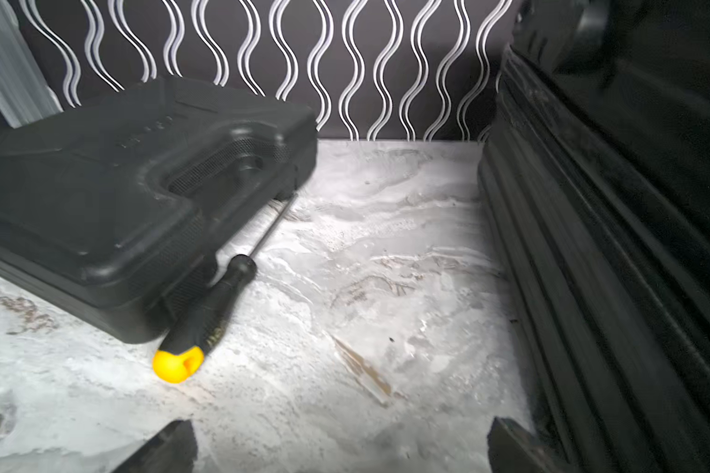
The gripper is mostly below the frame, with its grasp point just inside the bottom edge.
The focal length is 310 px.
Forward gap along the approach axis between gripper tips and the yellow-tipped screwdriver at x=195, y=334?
0.08 m

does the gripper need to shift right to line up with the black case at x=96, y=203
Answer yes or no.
no

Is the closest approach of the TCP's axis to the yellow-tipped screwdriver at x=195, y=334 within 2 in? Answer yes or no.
no

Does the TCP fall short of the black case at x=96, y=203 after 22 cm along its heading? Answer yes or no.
no

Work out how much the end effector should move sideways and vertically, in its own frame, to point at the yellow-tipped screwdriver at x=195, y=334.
left: 0.08 m, down: 0.02 m

